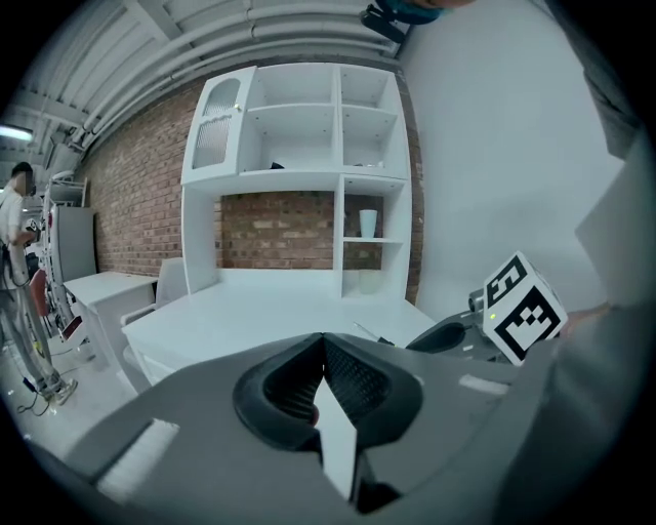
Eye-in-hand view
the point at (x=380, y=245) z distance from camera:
0.93 m
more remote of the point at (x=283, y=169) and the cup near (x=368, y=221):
the cup near (x=368, y=221)
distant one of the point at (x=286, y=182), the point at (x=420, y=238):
the point at (x=420, y=238)
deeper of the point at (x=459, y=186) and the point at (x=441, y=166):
the point at (x=441, y=166)
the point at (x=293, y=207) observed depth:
0.86 m
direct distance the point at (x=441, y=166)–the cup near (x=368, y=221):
0.62 m
